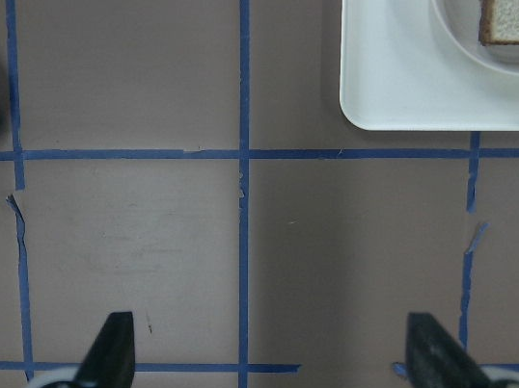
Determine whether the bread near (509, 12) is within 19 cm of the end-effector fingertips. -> No.
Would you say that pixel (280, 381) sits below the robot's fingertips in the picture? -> Yes.
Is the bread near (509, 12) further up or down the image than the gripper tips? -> Up.
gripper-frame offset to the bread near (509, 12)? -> Right 24.7 cm, then up 16.9 cm, then forward 28.3 cm.
